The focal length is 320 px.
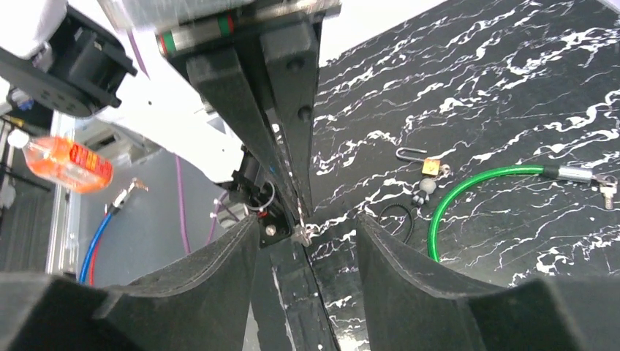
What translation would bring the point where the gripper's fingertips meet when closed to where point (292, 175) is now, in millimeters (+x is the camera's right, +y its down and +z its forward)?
(-9, -21, 41)

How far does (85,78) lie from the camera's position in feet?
1.07

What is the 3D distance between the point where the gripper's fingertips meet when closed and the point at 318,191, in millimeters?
453

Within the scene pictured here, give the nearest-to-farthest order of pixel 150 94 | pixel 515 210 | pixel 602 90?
pixel 150 94 < pixel 515 210 < pixel 602 90

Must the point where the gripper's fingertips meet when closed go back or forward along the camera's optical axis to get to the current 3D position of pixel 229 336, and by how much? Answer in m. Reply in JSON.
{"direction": "back", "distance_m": 0.059}

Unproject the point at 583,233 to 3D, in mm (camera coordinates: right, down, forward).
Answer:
(389, 78, 447)

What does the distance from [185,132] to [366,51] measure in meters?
0.48

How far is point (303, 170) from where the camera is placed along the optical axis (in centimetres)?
18.6

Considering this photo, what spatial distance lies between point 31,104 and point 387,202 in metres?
1.20

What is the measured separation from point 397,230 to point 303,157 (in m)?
0.39

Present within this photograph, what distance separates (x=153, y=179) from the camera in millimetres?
748

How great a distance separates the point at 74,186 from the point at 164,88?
1.025 ft

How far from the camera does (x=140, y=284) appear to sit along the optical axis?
0.222 feet

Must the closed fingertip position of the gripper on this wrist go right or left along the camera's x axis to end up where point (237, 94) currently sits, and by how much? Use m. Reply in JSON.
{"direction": "left", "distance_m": 0.030}

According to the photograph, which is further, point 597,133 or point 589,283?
point 597,133

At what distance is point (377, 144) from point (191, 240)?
41.7 centimetres

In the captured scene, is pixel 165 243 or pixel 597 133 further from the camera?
pixel 165 243

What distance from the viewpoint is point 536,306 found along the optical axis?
0.03 meters

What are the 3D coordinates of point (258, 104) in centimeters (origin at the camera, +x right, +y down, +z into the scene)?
(-2.7, -3.8, 16.2)

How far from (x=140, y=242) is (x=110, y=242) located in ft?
0.28

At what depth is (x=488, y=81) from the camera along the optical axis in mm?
598

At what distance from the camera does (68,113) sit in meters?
0.35

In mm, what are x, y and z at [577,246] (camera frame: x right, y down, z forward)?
(378, 95, 443)

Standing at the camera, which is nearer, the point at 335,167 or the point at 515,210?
the point at 515,210

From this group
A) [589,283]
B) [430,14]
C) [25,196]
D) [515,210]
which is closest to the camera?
[589,283]

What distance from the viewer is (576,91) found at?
0.54 m

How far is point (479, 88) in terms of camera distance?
1.960 ft
